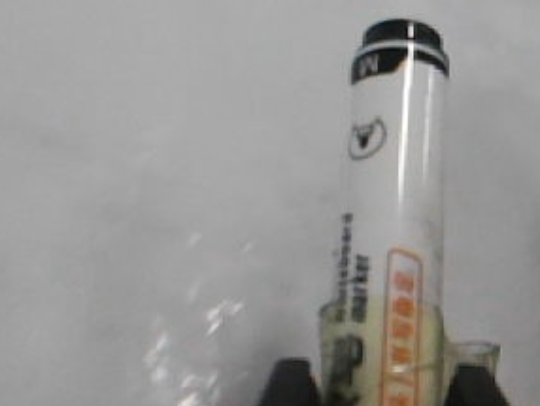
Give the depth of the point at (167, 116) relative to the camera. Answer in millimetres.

190

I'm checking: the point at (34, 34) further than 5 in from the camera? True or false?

True.

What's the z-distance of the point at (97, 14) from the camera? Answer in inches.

7.4

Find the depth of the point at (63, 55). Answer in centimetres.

18.1

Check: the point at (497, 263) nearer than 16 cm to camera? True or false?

False.

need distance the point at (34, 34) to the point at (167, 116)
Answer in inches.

1.1

